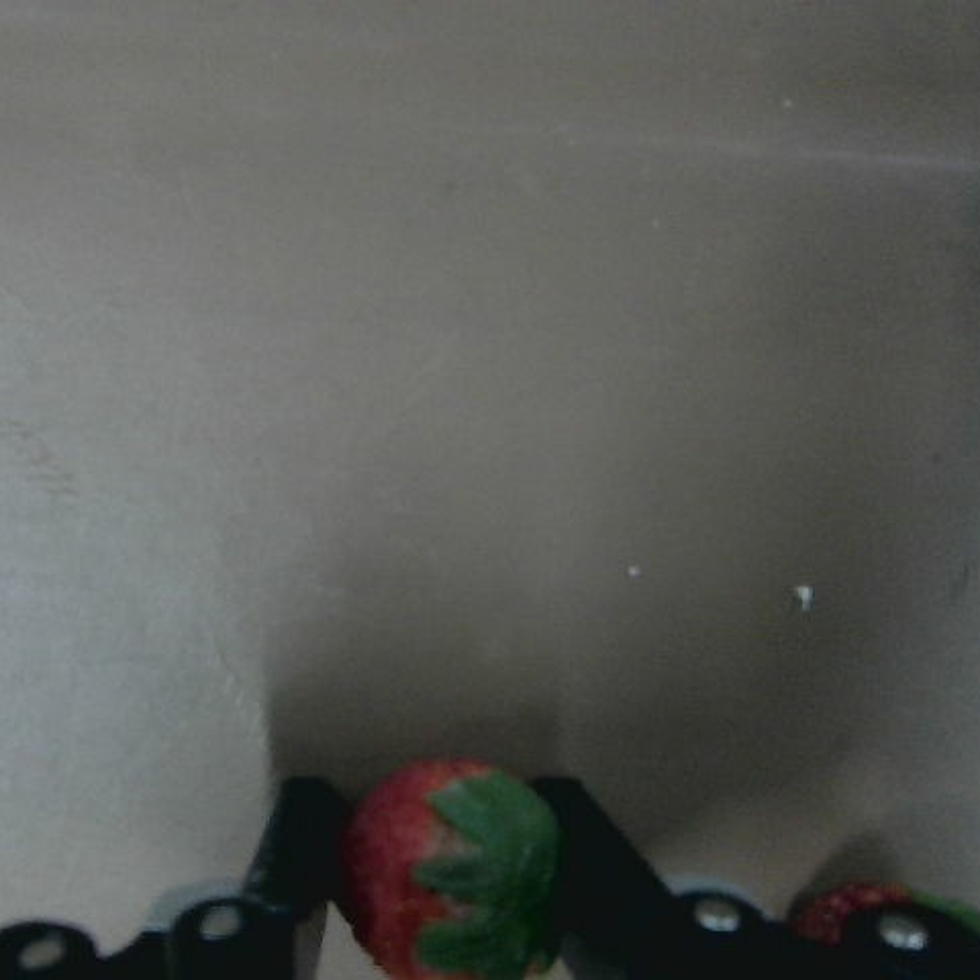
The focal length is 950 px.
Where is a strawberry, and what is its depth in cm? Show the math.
Pixel: (450, 846)
Edges: (346, 869), (556, 869)
Size in the image = 556 - 346 = 210 px
Real size ~ 3.0 cm
Depth = focal length * real size / size in the image = 950 * 3.0 / 210 = 13.6 cm
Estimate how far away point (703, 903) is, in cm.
11.2
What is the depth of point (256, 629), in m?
0.147
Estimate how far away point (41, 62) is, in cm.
13.2
